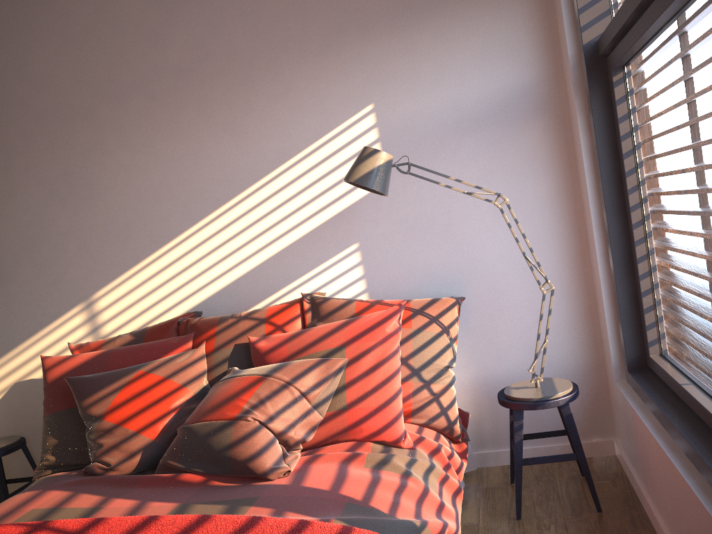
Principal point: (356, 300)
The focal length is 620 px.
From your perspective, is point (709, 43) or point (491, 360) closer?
point (709, 43)

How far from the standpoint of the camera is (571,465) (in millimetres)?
2941

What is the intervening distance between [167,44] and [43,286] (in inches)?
59.4

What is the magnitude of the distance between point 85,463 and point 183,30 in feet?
6.99

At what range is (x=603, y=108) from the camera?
2.53 m

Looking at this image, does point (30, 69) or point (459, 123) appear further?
point (30, 69)

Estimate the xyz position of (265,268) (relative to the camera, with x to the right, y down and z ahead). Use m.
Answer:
(-0.47, -0.17, 3.20)

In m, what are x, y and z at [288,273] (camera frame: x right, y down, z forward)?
(-0.35, -0.14, 3.18)

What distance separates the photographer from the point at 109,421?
2.52m

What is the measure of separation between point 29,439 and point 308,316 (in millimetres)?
2019

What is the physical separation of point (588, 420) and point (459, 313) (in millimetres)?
824

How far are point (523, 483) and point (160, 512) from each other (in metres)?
1.67

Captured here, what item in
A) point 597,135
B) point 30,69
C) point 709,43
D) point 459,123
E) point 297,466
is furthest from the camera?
point 30,69

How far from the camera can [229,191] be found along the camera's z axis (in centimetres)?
318

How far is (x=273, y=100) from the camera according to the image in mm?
3056

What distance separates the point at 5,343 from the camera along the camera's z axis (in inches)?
142

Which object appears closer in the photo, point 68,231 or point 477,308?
point 477,308

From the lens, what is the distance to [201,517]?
164 centimetres

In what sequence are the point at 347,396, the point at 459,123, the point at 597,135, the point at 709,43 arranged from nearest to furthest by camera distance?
the point at 709,43, the point at 347,396, the point at 597,135, the point at 459,123

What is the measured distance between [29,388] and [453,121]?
2825mm

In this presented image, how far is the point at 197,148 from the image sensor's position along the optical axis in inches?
125

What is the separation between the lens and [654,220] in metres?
2.33

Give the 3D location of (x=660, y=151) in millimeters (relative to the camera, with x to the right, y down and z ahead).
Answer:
(1046, -514, 2116)
